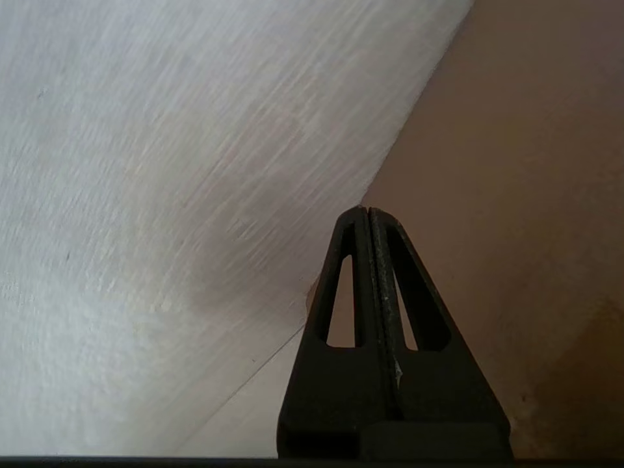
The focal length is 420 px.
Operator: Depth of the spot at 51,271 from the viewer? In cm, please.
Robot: approximately 24.7 cm
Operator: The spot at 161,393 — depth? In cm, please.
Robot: approximately 34.2 cm
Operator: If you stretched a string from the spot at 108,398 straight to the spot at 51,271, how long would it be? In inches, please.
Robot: approximately 5.5 in
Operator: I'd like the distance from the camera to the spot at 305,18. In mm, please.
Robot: approximately 182 mm
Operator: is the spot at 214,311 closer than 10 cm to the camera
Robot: no
